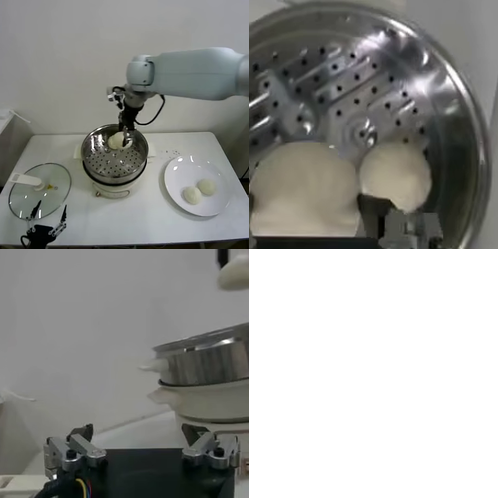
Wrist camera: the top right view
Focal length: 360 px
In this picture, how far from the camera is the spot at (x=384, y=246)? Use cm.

16.1

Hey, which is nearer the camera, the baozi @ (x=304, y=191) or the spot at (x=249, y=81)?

baozi @ (x=304, y=191)

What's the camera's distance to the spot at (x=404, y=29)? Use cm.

37.2

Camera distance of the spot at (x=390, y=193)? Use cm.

38.3

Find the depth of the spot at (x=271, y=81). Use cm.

38.7

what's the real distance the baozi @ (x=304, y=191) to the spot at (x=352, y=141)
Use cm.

18.8

